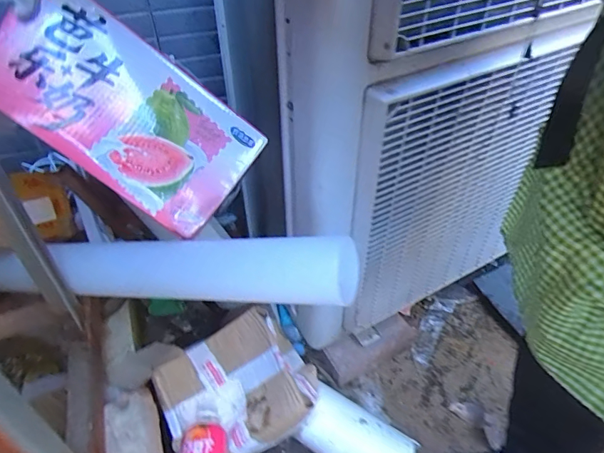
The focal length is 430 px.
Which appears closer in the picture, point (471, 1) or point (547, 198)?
point (547, 198)

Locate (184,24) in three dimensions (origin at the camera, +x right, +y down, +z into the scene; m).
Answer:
(-0.256, -0.439, 0.934)

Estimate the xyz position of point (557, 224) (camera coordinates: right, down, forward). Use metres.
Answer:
(0.258, -0.002, 0.429)

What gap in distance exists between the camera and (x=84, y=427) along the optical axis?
606mm

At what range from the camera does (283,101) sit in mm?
572

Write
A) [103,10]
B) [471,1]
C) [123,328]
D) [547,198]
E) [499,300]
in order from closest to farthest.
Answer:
[547,198] → [471,1] → [103,10] → [123,328] → [499,300]

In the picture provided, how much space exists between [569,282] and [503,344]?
2.113 ft

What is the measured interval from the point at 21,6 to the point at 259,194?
474 millimetres

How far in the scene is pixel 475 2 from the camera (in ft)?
1.631

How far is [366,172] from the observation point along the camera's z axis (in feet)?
1.947

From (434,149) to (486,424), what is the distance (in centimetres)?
57.8

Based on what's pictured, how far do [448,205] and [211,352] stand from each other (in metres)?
0.492

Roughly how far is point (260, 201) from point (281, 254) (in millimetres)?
354

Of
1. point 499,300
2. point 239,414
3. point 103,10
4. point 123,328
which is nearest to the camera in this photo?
point 103,10

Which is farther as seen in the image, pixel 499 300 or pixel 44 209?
pixel 499 300

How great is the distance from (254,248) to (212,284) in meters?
0.078

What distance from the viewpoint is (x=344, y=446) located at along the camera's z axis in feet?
2.358

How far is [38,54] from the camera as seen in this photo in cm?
52.8

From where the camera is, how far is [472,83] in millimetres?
581

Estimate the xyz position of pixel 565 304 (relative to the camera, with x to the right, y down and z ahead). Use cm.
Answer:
(26.5, 7.8, 42.6)

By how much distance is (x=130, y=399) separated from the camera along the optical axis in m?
0.624

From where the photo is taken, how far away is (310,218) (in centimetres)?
64.8

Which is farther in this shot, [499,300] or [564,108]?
[499,300]
